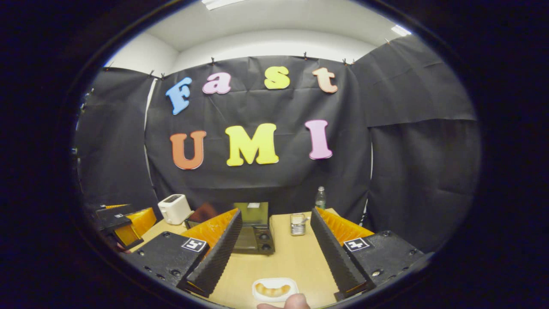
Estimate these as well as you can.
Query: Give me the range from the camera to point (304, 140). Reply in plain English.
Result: 954mm or so.
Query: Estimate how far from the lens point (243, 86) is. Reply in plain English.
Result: Estimated at 918mm.
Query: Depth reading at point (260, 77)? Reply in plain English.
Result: About 930mm from the camera.
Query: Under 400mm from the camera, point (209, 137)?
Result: no
